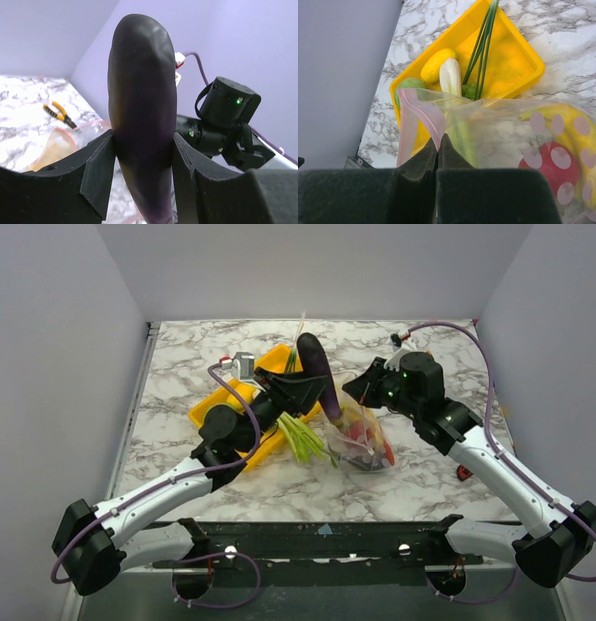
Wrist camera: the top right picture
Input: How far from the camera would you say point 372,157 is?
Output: 65.5cm.
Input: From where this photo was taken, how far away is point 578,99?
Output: 32.6cm.
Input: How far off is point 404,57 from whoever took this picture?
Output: 65.9cm.
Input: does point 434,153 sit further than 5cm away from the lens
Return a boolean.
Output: True
